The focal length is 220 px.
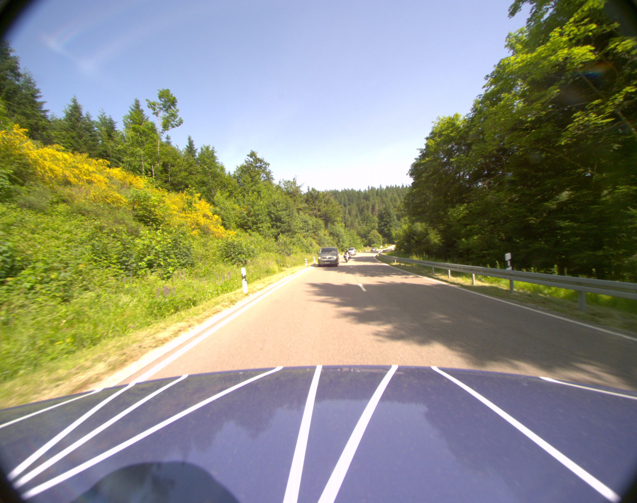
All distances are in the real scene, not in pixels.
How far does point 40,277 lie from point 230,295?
550cm

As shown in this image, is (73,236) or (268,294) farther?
(73,236)

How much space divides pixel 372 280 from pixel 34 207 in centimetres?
1651

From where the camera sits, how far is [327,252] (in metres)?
24.2

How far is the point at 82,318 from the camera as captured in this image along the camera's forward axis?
5.48 meters

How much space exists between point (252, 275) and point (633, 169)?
730 inches

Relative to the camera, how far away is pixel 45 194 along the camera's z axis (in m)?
10.7

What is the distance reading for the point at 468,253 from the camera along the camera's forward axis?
89.2 ft

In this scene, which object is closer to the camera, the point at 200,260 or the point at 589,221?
the point at 589,221

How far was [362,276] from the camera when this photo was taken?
45.3 feet

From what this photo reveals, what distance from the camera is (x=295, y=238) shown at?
4818 cm

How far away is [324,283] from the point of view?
1129 cm

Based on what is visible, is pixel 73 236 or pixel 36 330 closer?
pixel 36 330

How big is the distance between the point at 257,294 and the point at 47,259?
23.3 feet

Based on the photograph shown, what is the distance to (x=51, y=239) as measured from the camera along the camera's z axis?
29.6 feet

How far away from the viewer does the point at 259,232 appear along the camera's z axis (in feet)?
113

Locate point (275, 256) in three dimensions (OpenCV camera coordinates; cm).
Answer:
(-477, 27, 2407)

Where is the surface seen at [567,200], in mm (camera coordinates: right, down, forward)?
(11065, -2378, 10009)

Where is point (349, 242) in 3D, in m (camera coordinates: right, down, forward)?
(9.59, -3.70, 72.47)

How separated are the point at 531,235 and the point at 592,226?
8.78ft

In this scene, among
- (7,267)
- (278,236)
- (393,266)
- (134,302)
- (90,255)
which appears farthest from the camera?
(278,236)

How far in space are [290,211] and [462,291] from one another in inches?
1349

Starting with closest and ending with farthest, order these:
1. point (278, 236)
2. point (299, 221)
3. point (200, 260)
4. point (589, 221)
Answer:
point (589, 221), point (200, 260), point (278, 236), point (299, 221)
